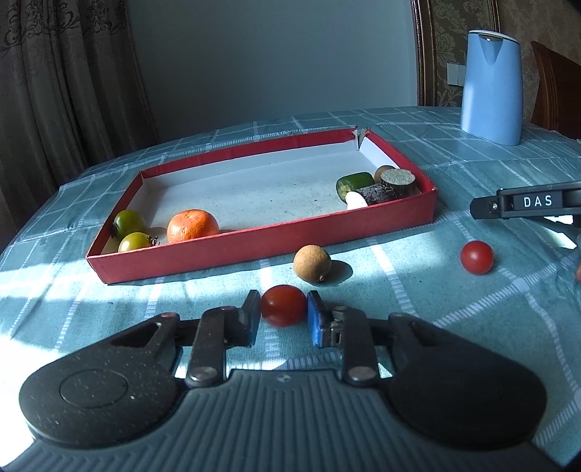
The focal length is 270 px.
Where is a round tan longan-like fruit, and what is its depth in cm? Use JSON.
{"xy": [312, 263], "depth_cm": 17.5}
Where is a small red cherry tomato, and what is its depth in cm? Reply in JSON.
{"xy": [283, 304], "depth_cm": 13.8}
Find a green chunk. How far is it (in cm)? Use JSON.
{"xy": [353, 181], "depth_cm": 23.7}
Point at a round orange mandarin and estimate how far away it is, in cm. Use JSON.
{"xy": [193, 226], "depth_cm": 20.4}
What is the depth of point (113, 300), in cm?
18.7
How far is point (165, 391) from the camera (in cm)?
5.1
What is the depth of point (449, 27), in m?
0.644
